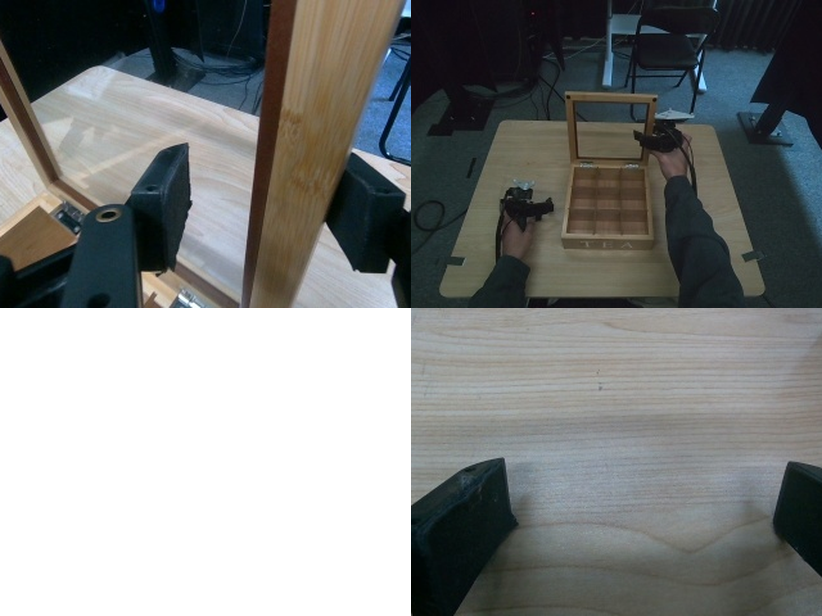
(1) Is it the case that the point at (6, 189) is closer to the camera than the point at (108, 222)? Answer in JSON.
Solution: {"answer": false}
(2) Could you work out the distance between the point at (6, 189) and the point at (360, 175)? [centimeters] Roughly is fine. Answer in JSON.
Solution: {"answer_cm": 43}
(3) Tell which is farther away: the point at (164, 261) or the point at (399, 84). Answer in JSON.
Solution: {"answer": "point at (399, 84)"}
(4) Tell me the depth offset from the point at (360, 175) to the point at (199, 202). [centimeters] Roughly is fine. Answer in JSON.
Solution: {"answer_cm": 24}
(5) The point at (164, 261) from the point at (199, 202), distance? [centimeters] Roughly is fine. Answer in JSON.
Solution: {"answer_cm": 24}
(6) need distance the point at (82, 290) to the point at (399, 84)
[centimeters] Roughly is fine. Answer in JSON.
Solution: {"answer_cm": 151}
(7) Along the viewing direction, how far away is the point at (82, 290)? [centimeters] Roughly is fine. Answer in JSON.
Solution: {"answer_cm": 5}
